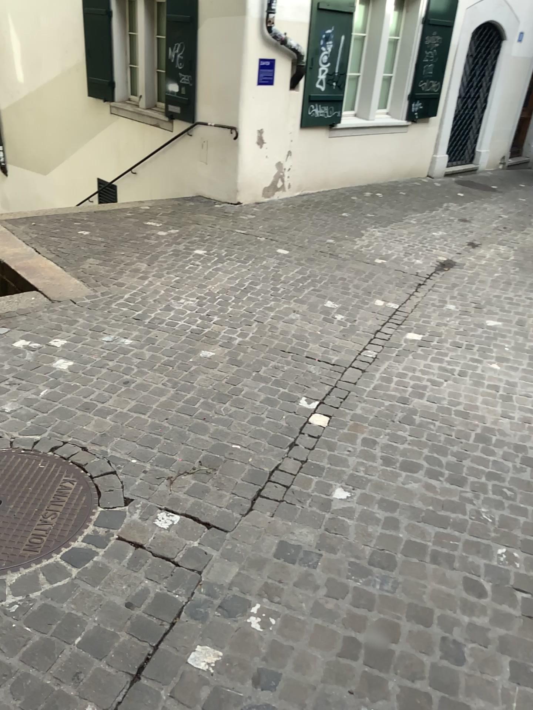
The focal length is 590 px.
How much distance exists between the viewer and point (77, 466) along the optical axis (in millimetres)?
2510

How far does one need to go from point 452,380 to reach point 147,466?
202cm

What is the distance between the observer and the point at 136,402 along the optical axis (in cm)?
306

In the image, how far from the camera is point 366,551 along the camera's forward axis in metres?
2.20

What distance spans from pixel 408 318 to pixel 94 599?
3.32 meters

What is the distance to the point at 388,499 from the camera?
99.0 inches

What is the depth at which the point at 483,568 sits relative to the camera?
216cm

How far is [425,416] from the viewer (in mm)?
3223

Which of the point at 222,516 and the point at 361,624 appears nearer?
the point at 361,624

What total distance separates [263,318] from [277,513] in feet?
6.94

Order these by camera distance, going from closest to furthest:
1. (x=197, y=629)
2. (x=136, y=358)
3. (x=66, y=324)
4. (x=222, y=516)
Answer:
(x=197, y=629) → (x=222, y=516) → (x=136, y=358) → (x=66, y=324)

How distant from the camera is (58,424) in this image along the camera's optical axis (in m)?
2.79

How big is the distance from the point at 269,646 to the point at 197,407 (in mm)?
1480

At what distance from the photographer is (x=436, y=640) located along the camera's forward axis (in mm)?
1838

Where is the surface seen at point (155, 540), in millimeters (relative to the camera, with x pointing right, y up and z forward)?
(-403, -709, 2154)

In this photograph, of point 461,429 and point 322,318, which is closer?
point 461,429

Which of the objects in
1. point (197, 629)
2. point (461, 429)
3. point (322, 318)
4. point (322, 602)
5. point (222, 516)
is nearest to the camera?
point (197, 629)

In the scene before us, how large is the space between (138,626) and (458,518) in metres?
1.34

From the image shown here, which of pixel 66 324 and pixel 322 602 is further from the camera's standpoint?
pixel 66 324

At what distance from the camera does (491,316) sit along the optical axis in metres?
4.67

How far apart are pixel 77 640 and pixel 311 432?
1.55m

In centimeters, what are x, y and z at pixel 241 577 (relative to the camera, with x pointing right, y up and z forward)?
(-8, -80, 204)

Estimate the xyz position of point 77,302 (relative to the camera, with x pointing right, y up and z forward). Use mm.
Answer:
(-1374, 329, 4305)
